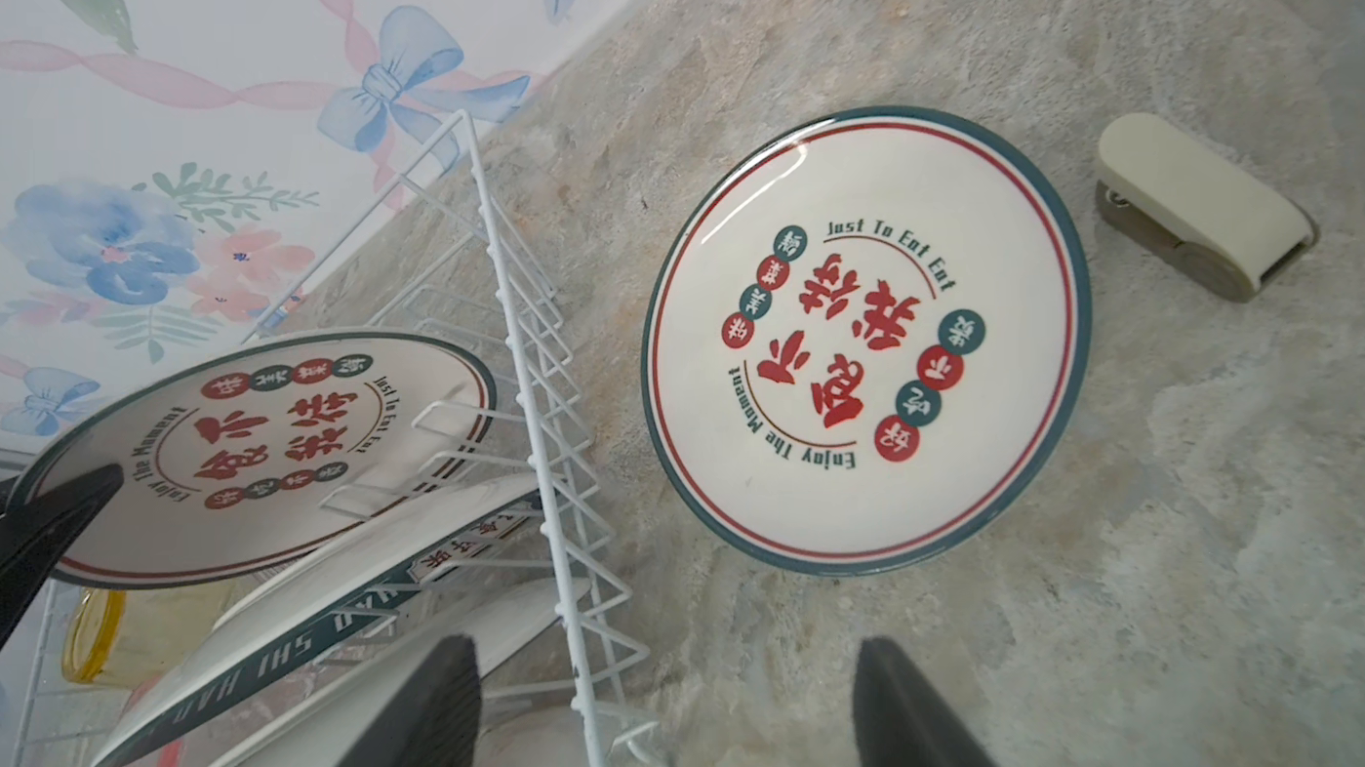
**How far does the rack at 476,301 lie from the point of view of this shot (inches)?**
18.5 inches.

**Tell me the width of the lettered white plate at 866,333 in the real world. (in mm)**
195 millimeters.

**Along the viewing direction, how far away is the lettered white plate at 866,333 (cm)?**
29.5 centimeters.

